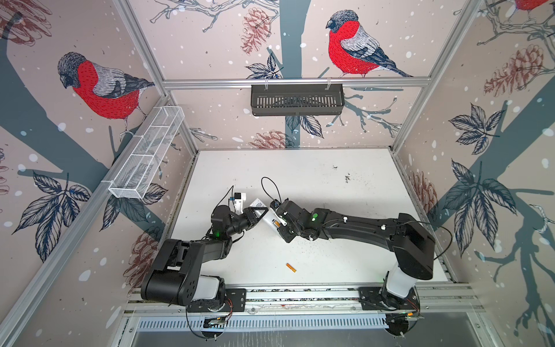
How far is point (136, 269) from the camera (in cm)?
80.6
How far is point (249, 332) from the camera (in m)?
0.689
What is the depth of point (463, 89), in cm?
77.2
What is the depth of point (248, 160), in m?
1.221
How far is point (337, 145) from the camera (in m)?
1.272
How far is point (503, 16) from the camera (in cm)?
63.6
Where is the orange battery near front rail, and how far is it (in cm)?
(287, 264), 82.8 cm
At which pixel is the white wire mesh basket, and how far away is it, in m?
(136, 176), 0.733 m
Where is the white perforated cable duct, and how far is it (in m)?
(351, 323), 0.703 m
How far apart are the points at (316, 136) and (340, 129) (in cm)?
14.4
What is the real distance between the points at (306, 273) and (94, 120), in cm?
89.2
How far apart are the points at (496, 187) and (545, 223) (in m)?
0.144
